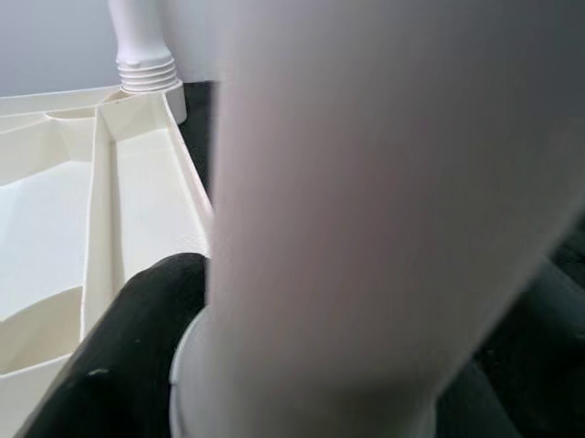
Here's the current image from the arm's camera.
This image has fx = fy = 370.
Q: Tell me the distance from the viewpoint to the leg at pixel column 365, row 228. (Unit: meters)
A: 0.050 m.
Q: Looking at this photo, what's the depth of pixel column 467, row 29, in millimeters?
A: 42 mm.
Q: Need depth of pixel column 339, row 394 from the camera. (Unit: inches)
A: 2.4 in.
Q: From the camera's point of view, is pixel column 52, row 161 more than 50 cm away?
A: No.
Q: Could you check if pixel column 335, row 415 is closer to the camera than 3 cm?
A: No.
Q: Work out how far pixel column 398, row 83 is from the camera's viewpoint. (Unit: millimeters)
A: 46 mm.
